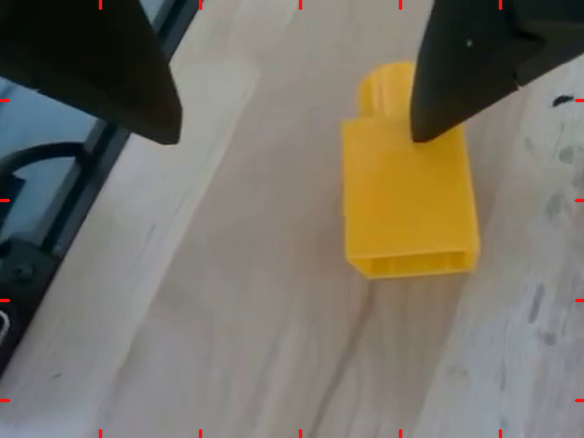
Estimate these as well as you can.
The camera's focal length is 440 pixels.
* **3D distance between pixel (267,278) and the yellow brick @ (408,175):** 6.1 cm
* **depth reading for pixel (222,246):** 15.1 cm
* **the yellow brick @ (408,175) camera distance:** 10.2 cm
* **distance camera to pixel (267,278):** 14.2 cm
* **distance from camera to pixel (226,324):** 14.3 cm
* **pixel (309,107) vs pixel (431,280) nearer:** Pixel (431,280)
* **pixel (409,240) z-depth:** 9.8 cm
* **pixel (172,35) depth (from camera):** 18.8 cm
